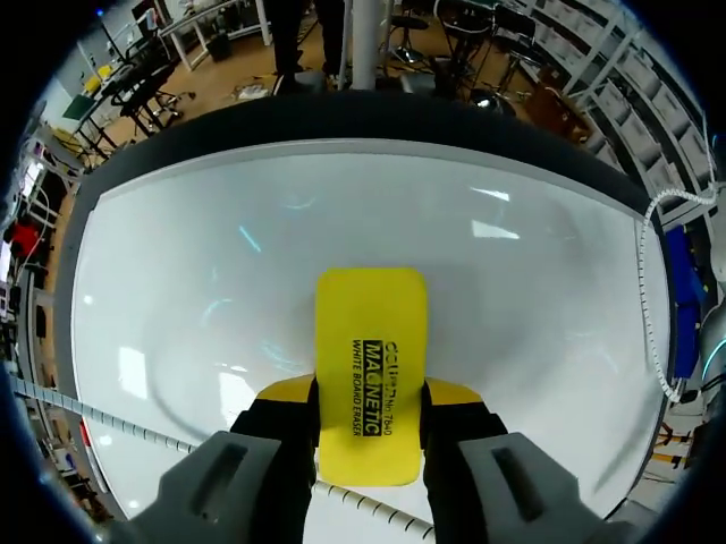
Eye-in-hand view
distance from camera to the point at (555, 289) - 0.135 metres
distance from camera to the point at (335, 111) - 0.165 metres
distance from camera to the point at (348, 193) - 0.143 metres
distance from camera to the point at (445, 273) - 0.134 metres
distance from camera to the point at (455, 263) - 0.136 metres
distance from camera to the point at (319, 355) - 0.090 metres
